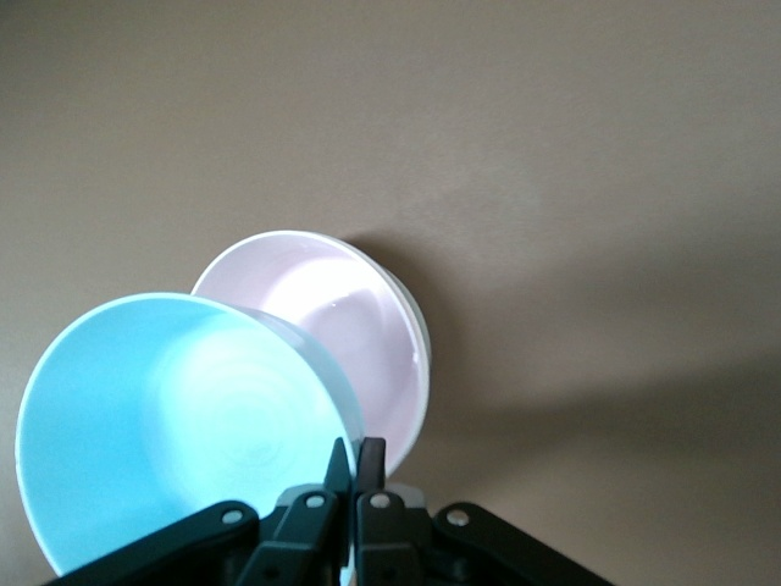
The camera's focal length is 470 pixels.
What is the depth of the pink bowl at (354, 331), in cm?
22.7
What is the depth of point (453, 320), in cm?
23.5
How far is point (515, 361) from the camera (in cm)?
22.6
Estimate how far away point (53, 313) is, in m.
0.333
